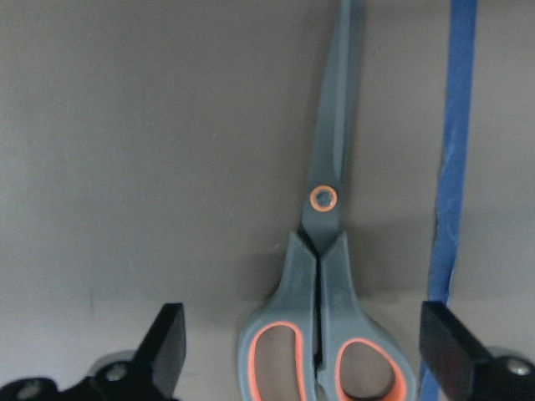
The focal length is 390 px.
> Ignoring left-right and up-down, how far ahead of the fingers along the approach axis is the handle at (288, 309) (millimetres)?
7 mm
